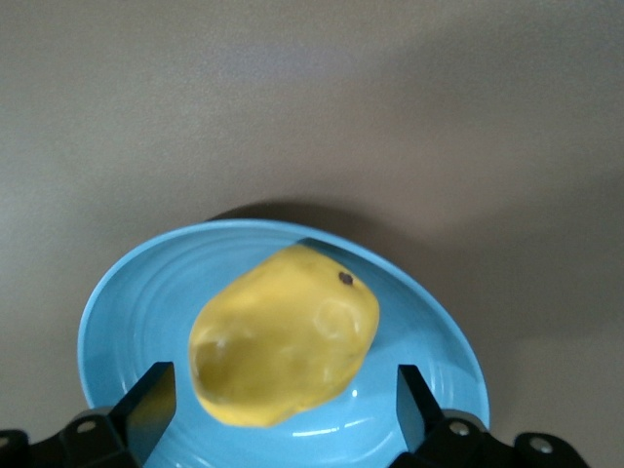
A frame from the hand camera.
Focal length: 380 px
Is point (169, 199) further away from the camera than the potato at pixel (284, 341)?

yes

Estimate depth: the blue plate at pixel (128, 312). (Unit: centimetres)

18.6cm

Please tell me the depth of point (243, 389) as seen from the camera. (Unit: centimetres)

13.8cm

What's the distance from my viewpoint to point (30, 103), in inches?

6.5in

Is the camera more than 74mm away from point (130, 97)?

yes

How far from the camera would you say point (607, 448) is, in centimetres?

17.4cm

